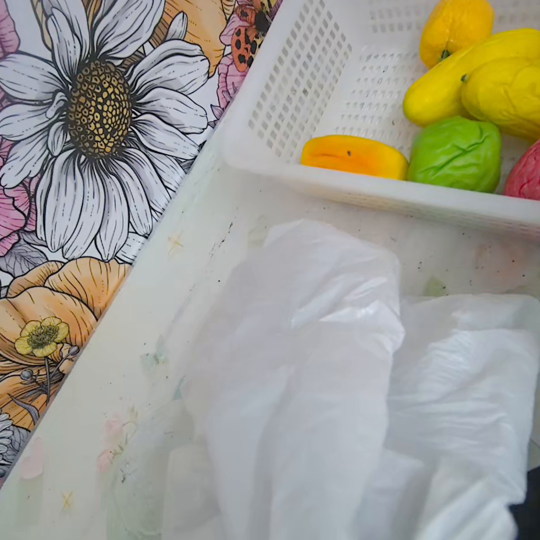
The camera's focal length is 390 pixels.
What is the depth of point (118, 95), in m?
0.486
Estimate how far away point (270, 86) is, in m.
0.406
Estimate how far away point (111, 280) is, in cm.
58.0
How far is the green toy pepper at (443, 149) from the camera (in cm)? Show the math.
Actual size ≈ 6.8 cm
Endpoints: (413, 145), (500, 159)
Size in pixels = sqrt((500 - 413)^2 + (159 - 145)^2) = 88 px
Distance from the camera = focal length * actual size / size in pixels = 390 * 6.8 / 88 = 30.1 cm
